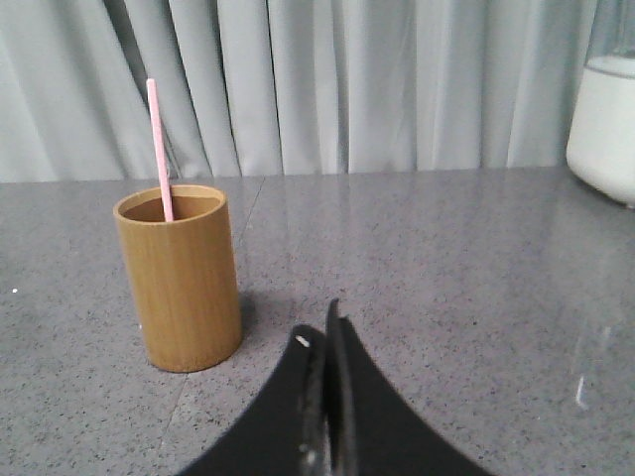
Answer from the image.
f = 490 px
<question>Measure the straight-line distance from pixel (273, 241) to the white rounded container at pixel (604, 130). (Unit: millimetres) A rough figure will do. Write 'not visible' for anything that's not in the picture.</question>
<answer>434 mm.</answer>
